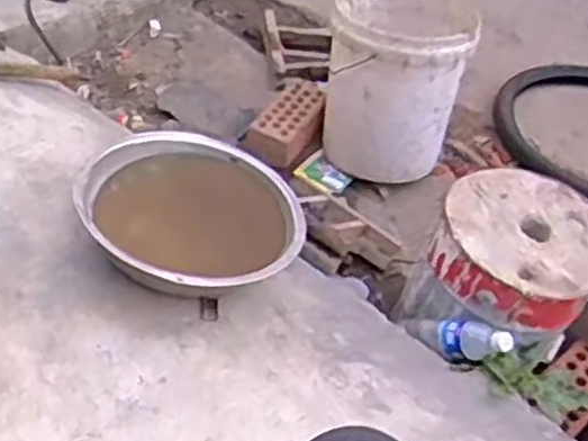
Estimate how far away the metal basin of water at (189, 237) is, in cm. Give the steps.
Edges: (129, 135), (248, 285)
Physical size ≈ 31.9 cm
Size in the image = sqrt((248 - 129)^2 + (285 - 135)^2) = 191 px
Focal length ≈ 830 px
Depth = focal length * physical size / size in the image = 830 * 31.9 / 191 = 138.6 cm
